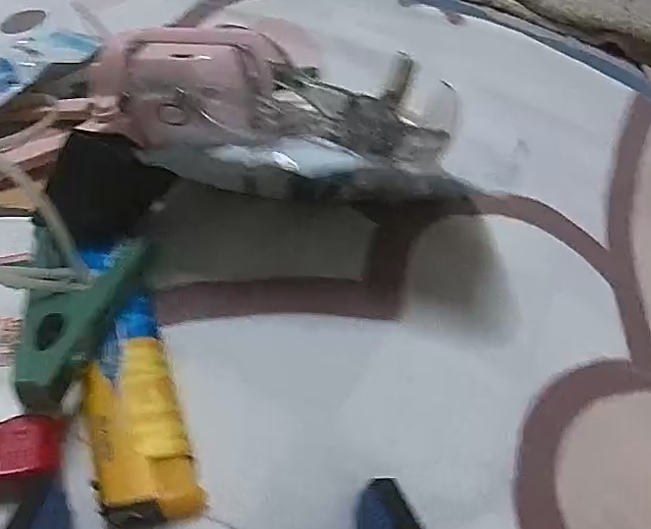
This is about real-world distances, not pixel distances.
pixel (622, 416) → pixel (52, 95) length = 18.9 centimetres.
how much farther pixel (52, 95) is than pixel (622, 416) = 3.2 centimetres.
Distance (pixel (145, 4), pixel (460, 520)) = 24.0 centimetres.
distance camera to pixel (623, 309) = 16.9 centimetres.
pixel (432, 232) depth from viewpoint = 17.6 centimetres.
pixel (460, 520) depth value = 11.5 centimetres.
